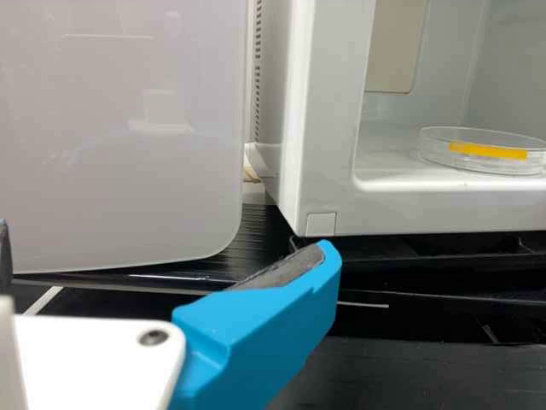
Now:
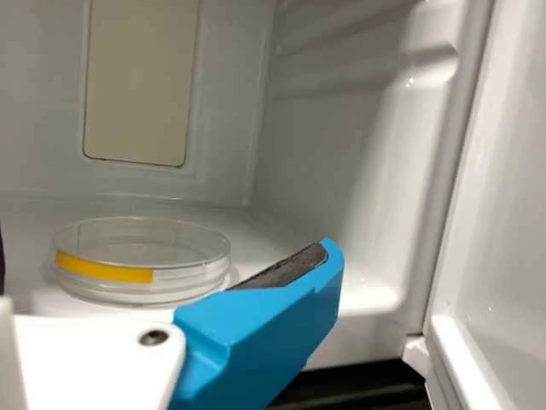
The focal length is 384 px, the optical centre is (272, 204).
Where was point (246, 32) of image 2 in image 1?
out of view
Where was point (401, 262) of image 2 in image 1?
out of view
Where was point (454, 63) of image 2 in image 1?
out of view
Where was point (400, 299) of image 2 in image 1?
out of view
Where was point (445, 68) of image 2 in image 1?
out of view
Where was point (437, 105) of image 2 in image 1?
out of view
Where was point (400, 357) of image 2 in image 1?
out of view
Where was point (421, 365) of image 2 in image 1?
out of view
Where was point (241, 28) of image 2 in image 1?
out of view
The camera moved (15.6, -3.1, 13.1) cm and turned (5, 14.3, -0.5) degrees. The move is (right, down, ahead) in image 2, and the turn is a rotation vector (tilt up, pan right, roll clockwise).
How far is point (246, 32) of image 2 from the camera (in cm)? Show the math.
Same point in image 1: out of view, so can't triangulate
Estimated depth ≈ 37.6 cm
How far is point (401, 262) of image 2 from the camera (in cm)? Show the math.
Same point in image 1: out of view, so can't triangulate
Estimated depth ≈ 17.6 cm
